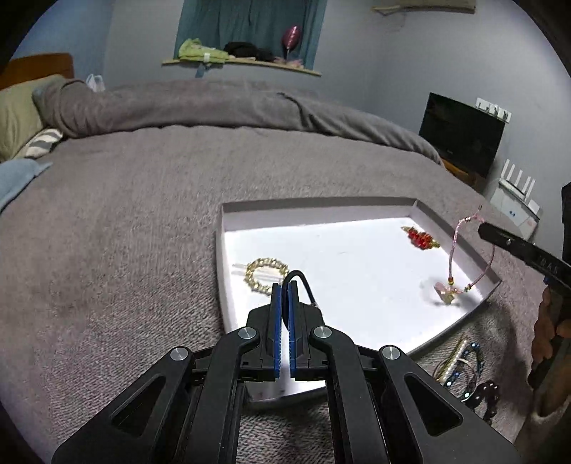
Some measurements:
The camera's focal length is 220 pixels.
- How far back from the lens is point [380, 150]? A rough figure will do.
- Roughly 0.67 m from the viewpoint.
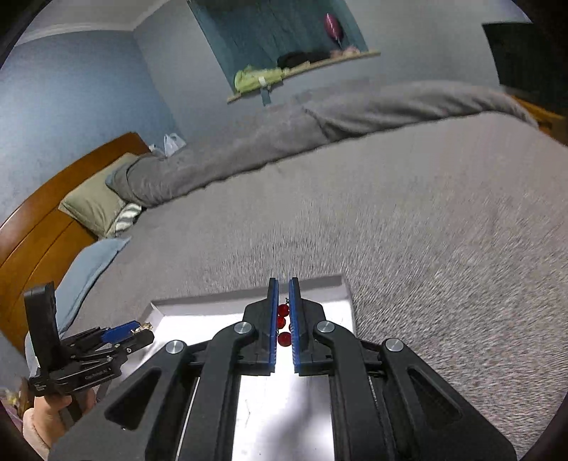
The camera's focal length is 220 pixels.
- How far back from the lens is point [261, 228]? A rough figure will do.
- Roughly 0.38 m from the viewpoint.
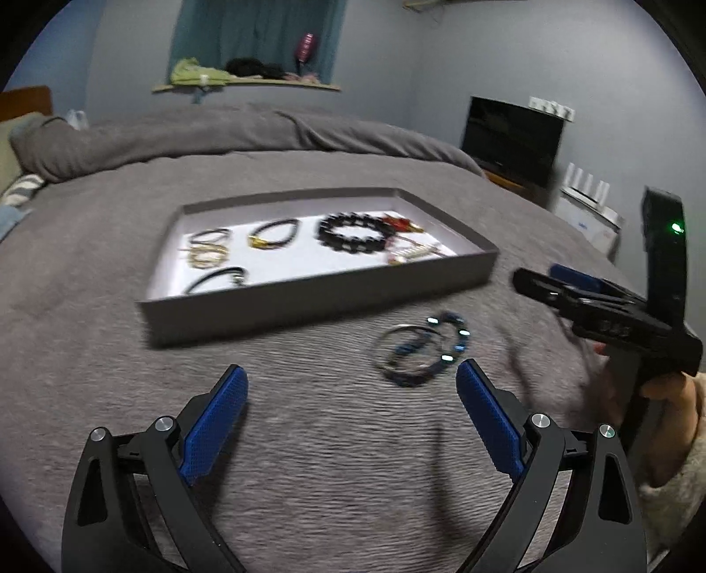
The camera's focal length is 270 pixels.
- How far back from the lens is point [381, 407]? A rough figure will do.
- Roughly 0.13 m from the viewpoint.
